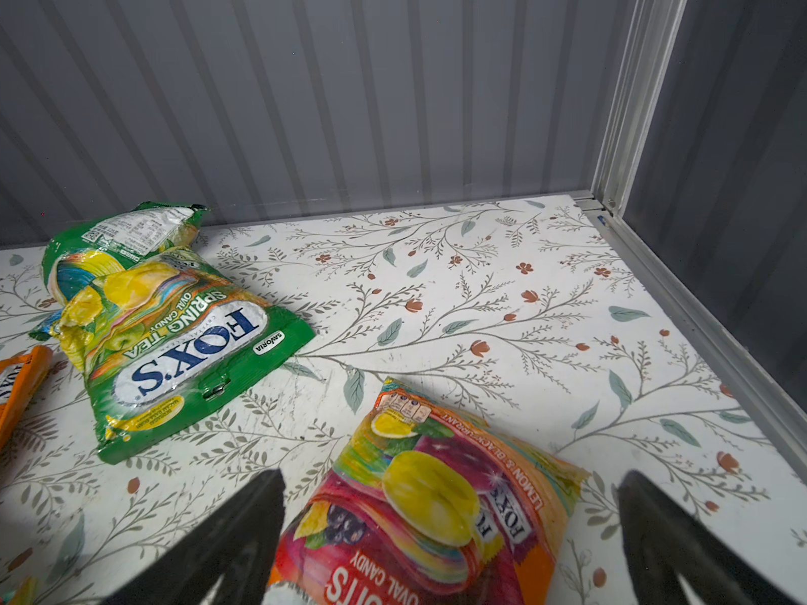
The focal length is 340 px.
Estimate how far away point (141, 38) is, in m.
0.335
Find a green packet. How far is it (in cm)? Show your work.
Pixel: (168, 337)
Edges: (136, 263), (215, 410)
Span in the image = √((215 − 136)² + (410 − 263)²) = 167 px
Actual span ≈ 12.7 cm
Distance from the camera = focal length × actual span ÷ span in the image = 340 × 12.7 ÷ 167 = 25.9 cm
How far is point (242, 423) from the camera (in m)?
0.233
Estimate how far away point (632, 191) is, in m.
0.472
